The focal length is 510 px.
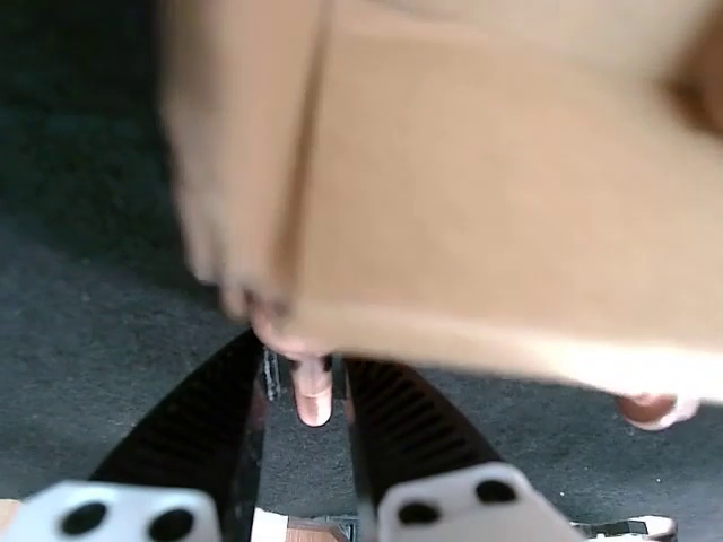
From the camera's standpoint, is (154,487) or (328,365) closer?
(154,487)

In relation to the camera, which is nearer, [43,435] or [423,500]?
[423,500]

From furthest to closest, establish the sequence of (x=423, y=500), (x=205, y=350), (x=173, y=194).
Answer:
(x=205, y=350) → (x=173, y=194) → (x=423, y=500)

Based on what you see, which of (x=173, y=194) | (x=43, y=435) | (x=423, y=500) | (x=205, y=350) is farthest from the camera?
(x=43, y=435)

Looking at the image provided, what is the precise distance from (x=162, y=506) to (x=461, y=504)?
0.042m

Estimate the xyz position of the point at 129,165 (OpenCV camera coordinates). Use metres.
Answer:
(-0.041, -0.018, 0.096)

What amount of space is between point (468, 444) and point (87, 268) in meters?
0.095

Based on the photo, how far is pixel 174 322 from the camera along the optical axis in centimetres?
13.6

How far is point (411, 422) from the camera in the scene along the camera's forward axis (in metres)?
0.092

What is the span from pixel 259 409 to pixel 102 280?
54 mm

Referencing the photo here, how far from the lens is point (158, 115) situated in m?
0.087

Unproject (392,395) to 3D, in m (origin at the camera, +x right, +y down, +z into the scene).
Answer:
(0.008, 0.026, 0.100)

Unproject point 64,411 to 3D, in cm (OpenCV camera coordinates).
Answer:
(-10.7, 5.6, 19.4)

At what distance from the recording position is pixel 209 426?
0.294ft

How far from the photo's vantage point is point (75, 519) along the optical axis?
0.070 m

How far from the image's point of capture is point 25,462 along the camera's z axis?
0.790 feet

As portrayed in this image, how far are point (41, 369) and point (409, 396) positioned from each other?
13.3 centimetres

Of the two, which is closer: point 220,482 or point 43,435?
point 220,482

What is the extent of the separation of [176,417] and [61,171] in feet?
0.173

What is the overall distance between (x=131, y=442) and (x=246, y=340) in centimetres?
3.4

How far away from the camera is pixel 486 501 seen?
0.245 feet

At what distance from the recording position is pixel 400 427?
0.091 metres

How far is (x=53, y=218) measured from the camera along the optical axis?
0.111 m
